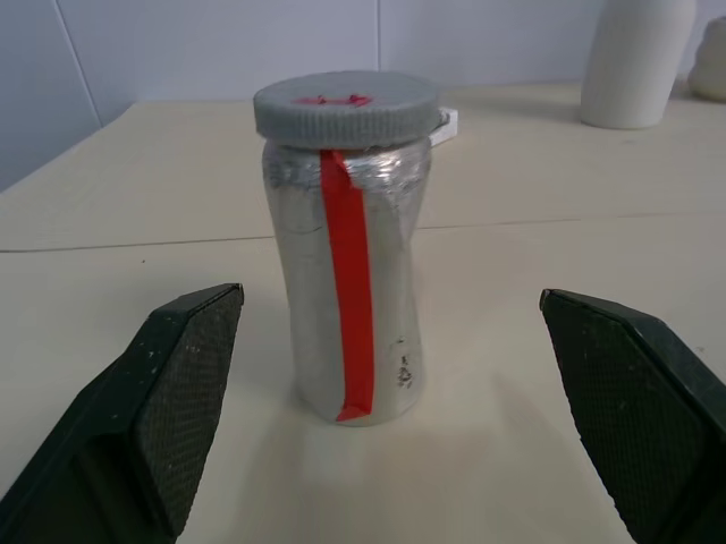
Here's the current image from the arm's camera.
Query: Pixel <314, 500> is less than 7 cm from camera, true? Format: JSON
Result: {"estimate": false}
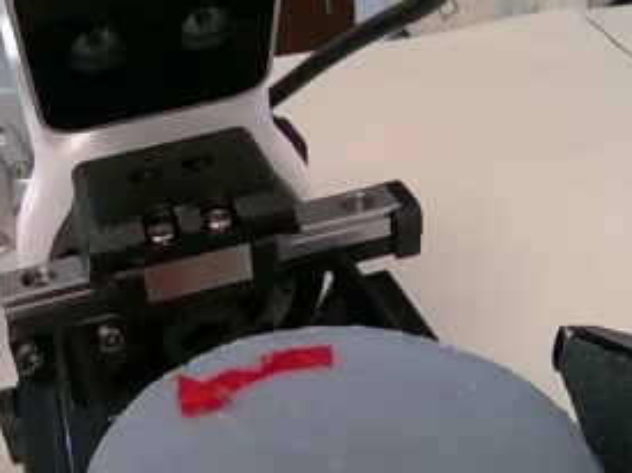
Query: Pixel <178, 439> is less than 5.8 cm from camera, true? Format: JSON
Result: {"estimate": false}
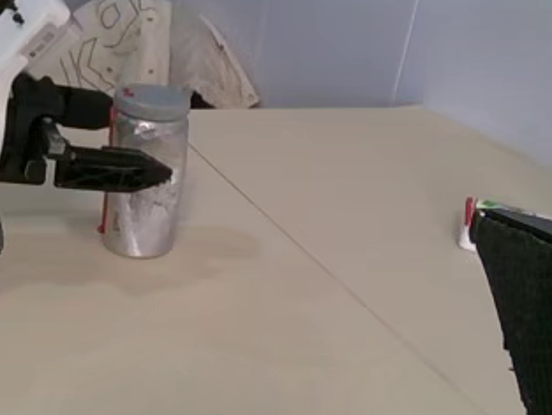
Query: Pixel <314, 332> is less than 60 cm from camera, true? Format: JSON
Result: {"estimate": true}
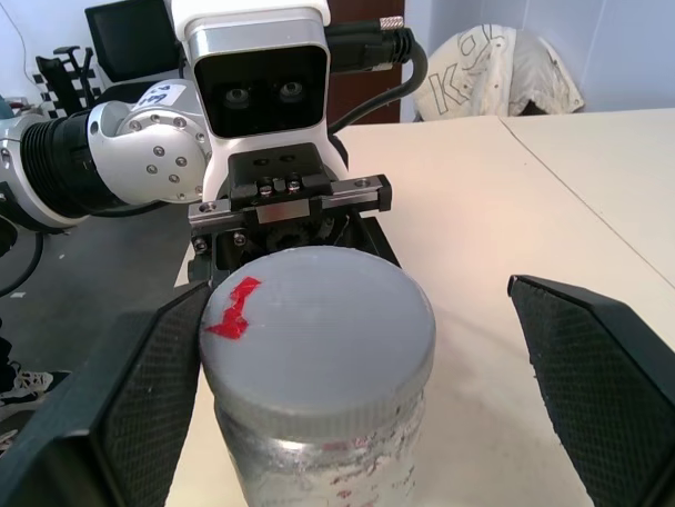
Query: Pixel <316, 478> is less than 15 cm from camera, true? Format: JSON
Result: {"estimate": true}
